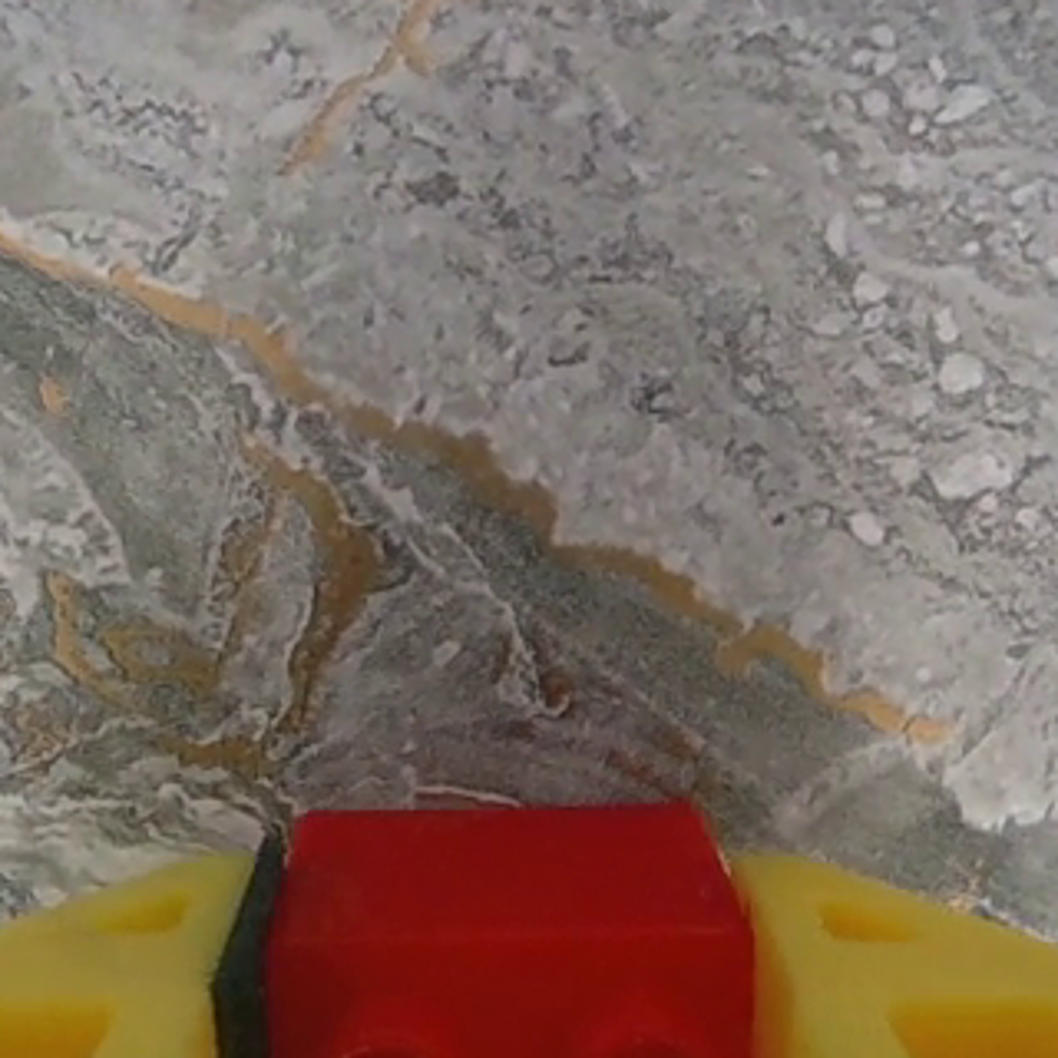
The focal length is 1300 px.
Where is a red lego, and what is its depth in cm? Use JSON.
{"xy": [507, 986], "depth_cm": 8.2}
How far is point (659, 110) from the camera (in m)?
0.093
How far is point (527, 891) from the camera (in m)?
0.086
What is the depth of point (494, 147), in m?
0.093
